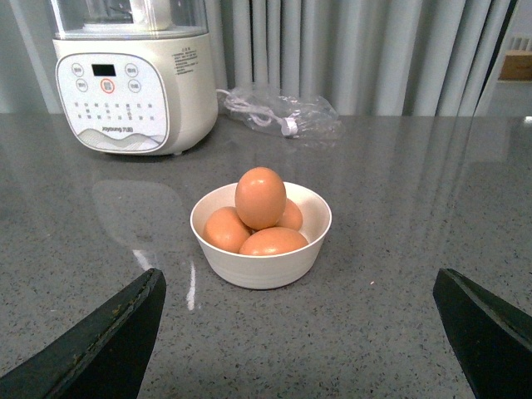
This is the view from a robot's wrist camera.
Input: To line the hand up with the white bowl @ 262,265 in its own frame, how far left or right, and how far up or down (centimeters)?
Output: Left: 1.2 cm; down: 8.6 cm
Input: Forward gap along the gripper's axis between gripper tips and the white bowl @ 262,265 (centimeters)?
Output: 10.6 cm
